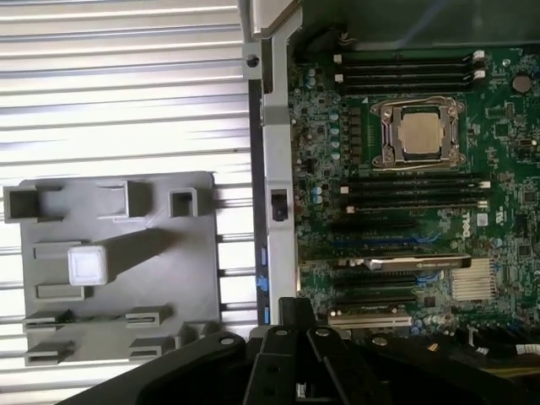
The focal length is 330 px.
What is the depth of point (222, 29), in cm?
37.1
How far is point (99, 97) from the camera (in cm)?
37.5
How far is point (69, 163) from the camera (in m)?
0.376
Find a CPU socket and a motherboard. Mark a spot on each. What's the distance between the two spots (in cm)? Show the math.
CPU socket: at (418, 128), depth ≈ 35.0 cm
Motherboard: at (417, 148), depth ≈ 35.0 cm
Difference in the image plane ≈ 2.1 cm
Depth difference = 35.0 - 35.0 = 0.0 cm
Straight-line distance = sqrt(difference in the image plane^2 + depth difference^2) = sqrt(2.1^2 + 0.0^2) = 2.1 cm
